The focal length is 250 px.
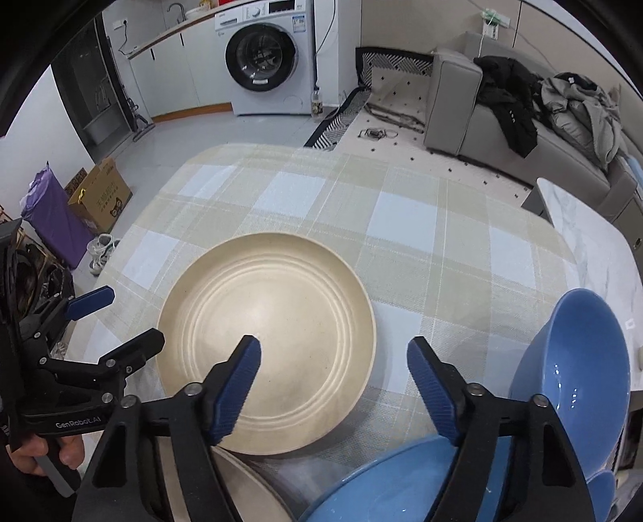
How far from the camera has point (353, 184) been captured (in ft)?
1.085

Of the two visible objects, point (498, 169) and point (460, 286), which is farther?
point (498, 169)

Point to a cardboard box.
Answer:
(100, 193)

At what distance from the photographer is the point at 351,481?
9.8cm

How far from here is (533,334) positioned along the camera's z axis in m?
0.216

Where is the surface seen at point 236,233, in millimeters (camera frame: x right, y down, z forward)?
(-120, -54, 291)

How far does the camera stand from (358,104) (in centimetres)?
150.4

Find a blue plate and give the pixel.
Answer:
[386, 482]

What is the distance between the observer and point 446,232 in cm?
28.9

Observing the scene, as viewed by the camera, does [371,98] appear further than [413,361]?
Yes

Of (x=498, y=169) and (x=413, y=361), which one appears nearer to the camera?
(x=413, y=361)

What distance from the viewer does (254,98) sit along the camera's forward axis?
4.548ft

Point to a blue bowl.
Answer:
(578, 381)

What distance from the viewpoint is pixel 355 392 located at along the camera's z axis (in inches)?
7.34

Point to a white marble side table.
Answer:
(594, 248)

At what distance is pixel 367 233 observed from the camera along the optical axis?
0.290m

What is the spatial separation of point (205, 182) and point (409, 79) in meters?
2.008

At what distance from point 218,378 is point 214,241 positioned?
24.6 cm

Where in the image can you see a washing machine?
(265, 60)

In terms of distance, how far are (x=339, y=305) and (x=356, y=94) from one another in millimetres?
1982

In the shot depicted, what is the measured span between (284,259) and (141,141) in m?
2.571

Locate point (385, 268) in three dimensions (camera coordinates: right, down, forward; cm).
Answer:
(5.9, -0.9, 26.6)
